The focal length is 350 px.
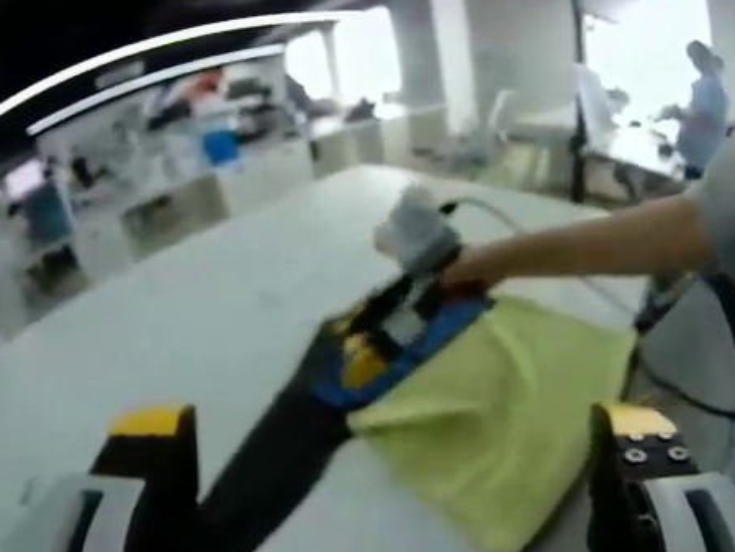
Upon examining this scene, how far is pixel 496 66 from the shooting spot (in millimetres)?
4176

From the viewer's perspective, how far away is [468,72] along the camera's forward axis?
398.9 centimetres

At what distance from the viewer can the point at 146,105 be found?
174.39 inches

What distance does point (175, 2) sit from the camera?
8.688 feet

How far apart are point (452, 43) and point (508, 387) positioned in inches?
183.36

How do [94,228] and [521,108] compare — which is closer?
[94,228]

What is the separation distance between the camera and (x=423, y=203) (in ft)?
1.030

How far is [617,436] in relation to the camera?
74mm

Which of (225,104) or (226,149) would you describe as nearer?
(226,149)

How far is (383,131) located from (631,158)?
2.629m

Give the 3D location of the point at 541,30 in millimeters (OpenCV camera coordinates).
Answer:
(2359, -3405, 3490)

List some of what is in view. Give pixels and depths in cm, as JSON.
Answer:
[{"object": "shirt", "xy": [491, 411], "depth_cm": 36.9}]

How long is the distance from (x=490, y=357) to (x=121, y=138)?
6371 mm

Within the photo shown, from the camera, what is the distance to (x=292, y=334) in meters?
0.567

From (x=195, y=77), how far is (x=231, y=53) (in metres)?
0.709

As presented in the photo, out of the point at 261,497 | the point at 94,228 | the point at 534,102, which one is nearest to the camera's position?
the point at 261,497

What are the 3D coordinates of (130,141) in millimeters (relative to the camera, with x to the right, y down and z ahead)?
(-3935, -2125, 4416)

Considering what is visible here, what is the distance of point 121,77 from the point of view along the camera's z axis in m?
3.986
